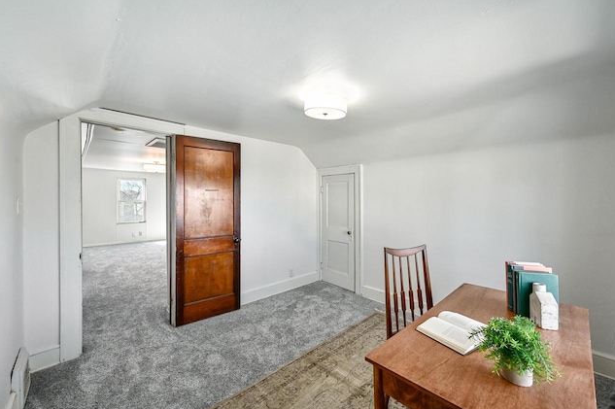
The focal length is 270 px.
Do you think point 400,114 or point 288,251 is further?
point 288,251

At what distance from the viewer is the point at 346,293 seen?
394cm

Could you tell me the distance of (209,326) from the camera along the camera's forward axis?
2.95m

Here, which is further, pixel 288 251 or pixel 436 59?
pixel 288 251

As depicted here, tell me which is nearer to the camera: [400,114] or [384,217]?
[400,114]

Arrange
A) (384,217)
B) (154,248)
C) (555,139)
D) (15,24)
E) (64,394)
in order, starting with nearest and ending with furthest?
(15,24), (64,394), (555,139), (384,217), (154,248)

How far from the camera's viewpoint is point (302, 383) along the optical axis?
2.04 metres

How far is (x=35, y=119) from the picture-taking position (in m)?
1.89

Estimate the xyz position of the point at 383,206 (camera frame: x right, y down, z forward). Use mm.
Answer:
(1046, 27, 3652)

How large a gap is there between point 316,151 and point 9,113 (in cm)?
318

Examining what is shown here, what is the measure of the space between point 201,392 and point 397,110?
2.83 metres

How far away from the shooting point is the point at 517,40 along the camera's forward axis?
1.38 m

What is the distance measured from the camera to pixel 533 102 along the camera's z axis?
6.91 ft

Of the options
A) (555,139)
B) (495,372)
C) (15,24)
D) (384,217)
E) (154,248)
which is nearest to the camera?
(15,24)

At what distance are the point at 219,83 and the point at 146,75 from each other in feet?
1.54

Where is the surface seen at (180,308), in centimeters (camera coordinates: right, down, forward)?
(-141, 115, 294)

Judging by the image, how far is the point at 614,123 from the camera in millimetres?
1999

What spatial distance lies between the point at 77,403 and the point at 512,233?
12.7ft

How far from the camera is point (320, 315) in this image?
324 centimetres

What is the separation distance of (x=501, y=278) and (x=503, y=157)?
3.97ft

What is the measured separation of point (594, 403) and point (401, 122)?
8.15 feet

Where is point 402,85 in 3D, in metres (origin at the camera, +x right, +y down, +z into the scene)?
(0.70, -0.87, 1.95)

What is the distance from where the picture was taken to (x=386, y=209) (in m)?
3.62
